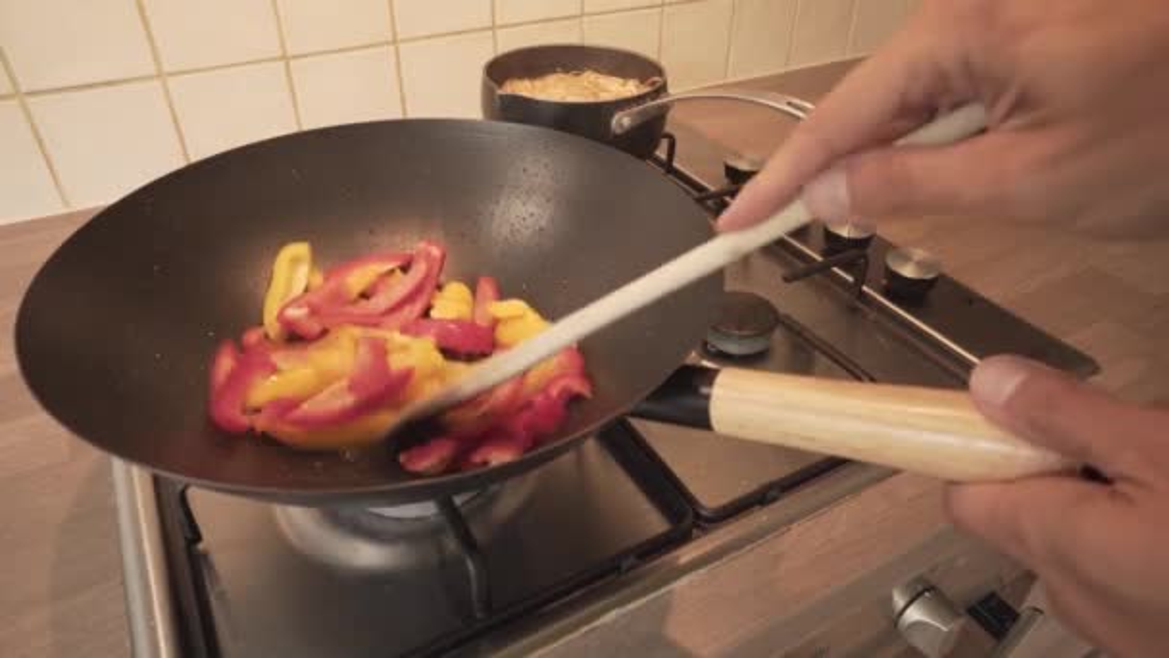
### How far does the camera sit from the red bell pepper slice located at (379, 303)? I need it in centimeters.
48.8 centimeters, roughly.

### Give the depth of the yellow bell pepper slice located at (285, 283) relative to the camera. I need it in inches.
Looks like 18.9 inches.

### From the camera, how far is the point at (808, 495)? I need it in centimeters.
Roughly 43.4 centimeters from the viewpoint.

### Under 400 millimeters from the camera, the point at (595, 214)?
No.

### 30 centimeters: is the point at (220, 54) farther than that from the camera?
Yes.

